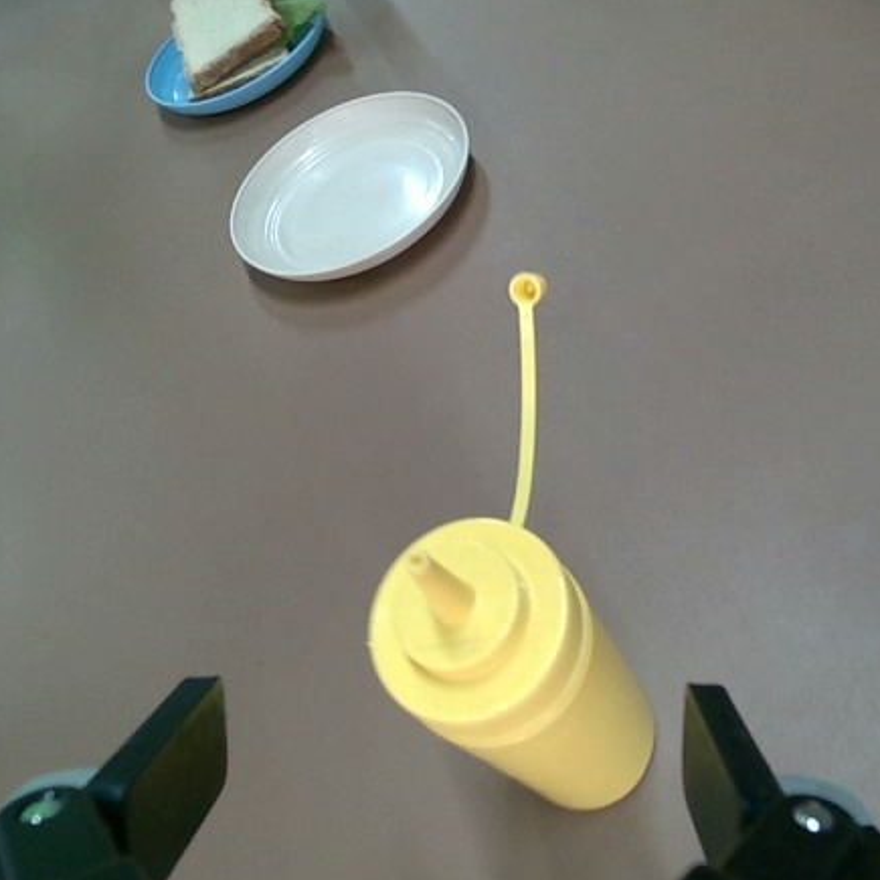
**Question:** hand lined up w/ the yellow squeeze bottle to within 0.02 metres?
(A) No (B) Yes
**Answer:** B

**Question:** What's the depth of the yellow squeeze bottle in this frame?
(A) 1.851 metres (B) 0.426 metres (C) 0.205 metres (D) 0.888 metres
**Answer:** C

